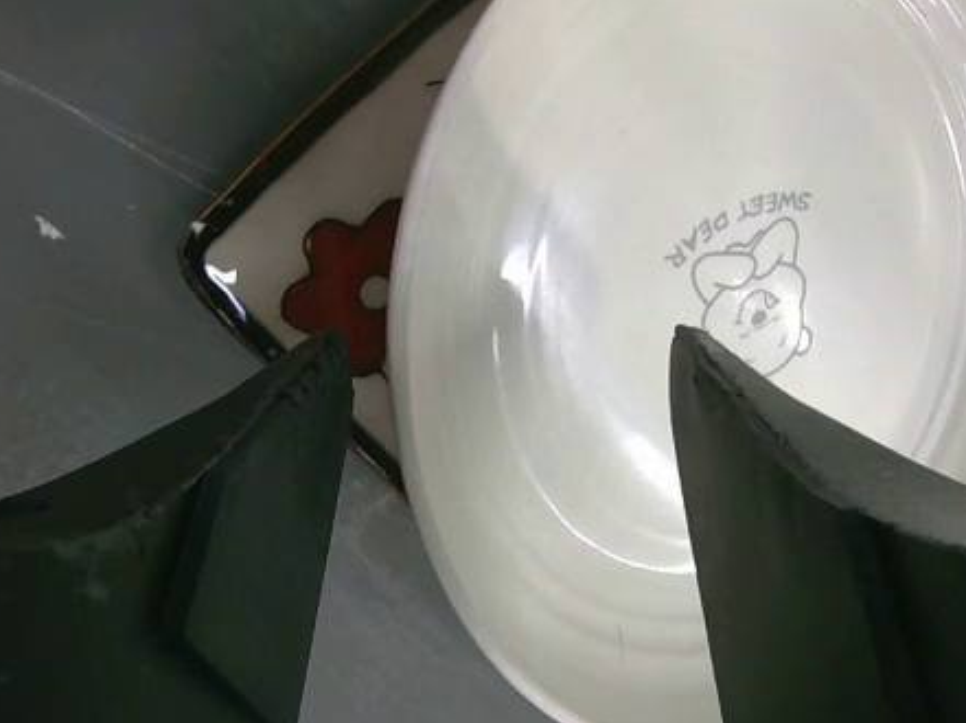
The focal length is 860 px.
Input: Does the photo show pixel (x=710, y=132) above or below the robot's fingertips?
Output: Pixel (x=710, y=132) appears above the robot's fingertips in the photo.
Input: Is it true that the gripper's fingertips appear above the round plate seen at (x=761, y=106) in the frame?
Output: No.
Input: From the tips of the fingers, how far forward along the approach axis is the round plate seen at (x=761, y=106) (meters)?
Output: About 0.070 m along the axis.
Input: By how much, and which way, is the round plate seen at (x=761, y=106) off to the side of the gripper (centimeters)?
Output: Just about 5.8 cm to the right.
